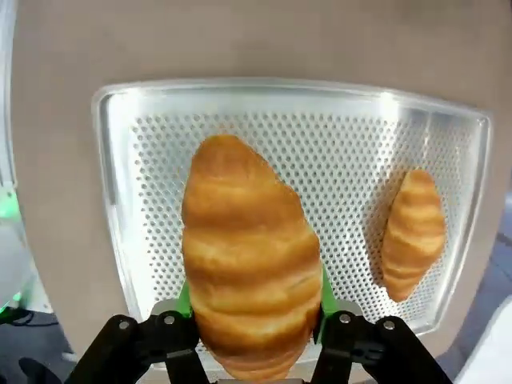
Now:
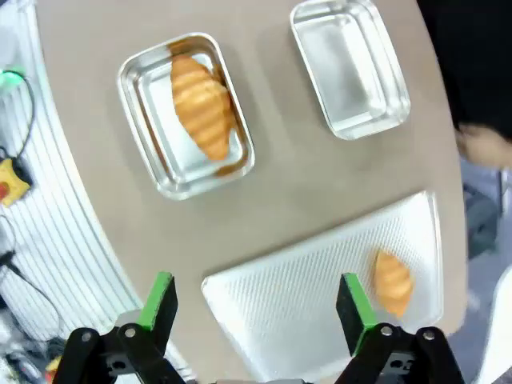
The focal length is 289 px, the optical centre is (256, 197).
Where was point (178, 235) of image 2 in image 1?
[106, 10]
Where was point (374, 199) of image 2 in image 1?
[423, 81]
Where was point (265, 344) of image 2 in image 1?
[172, 271]
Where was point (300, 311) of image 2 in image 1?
hidden
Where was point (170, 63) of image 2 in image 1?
out of view
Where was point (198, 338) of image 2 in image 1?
[66, 216]
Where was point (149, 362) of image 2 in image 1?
on the gripper
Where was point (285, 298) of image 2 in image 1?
hidden
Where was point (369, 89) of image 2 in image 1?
out of view
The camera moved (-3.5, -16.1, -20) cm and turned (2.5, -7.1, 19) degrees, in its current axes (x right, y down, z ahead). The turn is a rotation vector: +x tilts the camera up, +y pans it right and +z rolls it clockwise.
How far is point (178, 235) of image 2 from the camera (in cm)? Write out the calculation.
Same point in image 1: (106, 10)
Lens distortion: too large to triangulate
Depth ≈ 41.1 cm
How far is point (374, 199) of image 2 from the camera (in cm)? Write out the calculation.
Same point in image 1: (423, 81)
Lens distortion: too large to triangulate
Depth ≈ 42.5 cm
